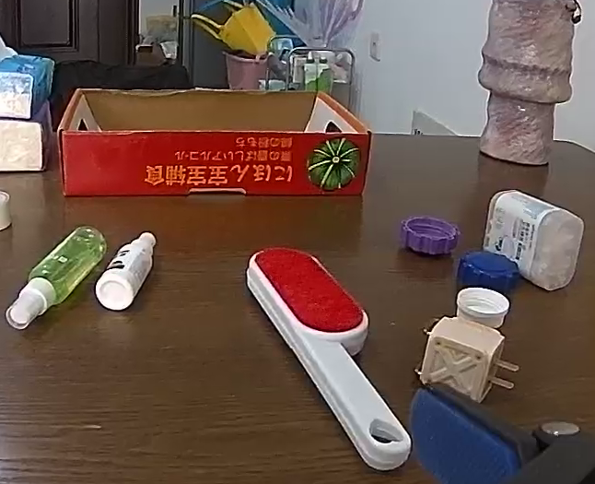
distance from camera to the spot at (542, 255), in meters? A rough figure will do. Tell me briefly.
The estimated depth of the spot at (542, 255) from the camera is 0.56 meters.
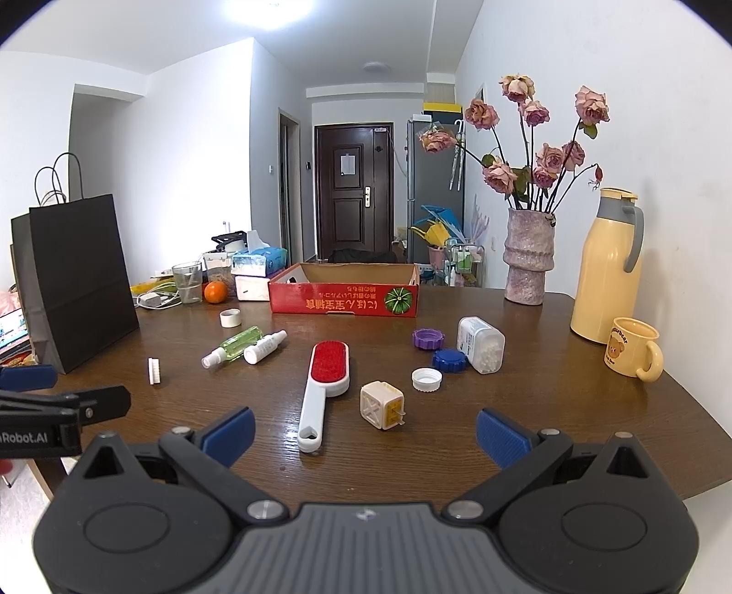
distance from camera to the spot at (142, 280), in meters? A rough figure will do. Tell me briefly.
The estimated depth of the spot at (142, 280) from the camera is 3.22 meters.
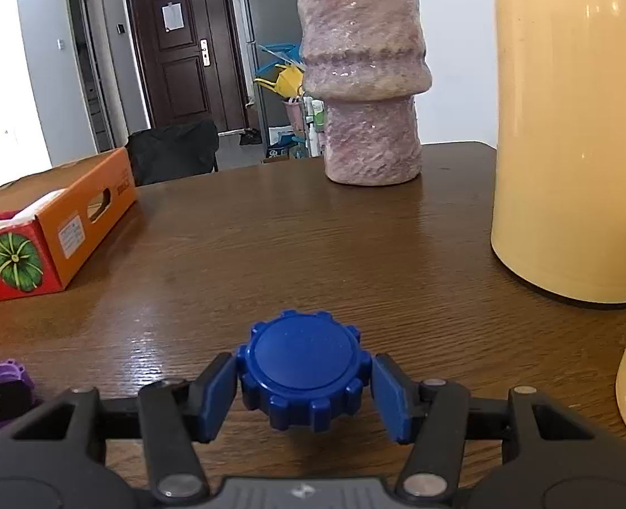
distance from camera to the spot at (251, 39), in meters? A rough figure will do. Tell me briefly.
The estimated depth of the spot at (251, 39) from the camera is 2.62 meters.
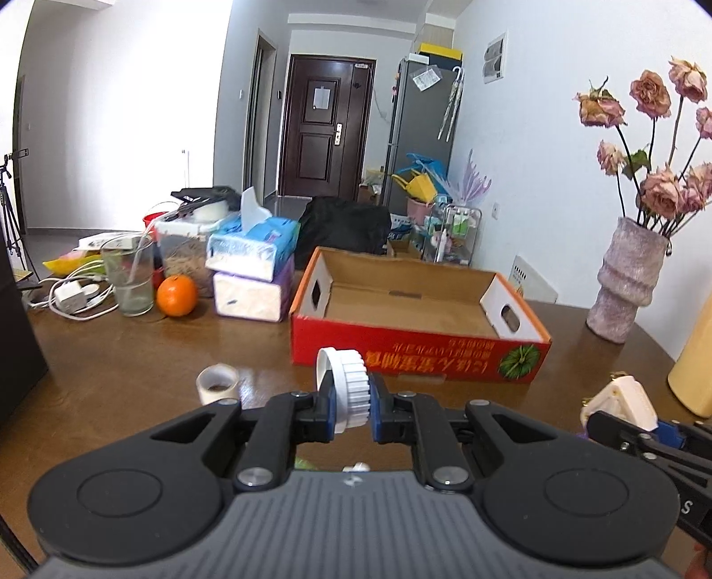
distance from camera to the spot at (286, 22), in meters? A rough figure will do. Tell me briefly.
The estimated depth of the spot at (286, 22) from the camera is 3.27 meters.
